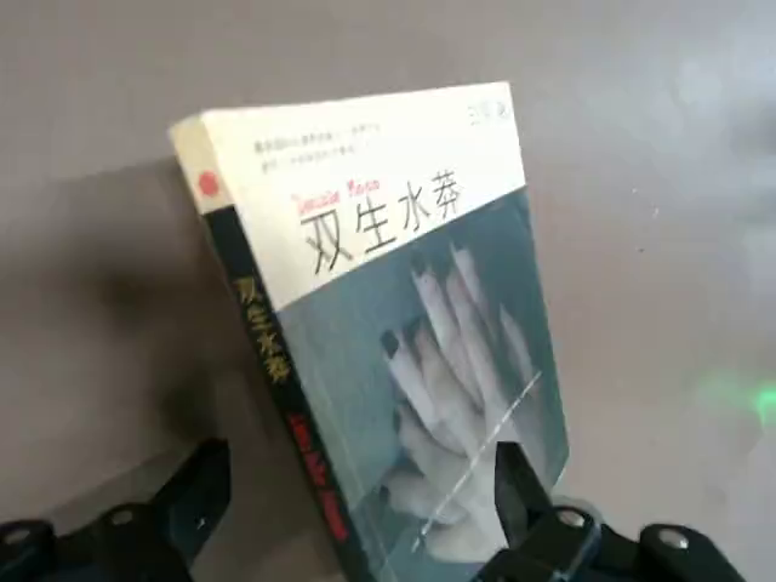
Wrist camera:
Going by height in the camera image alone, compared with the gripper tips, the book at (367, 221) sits higher.
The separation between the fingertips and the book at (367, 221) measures 3.0 inches.
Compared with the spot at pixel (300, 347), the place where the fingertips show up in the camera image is lower.
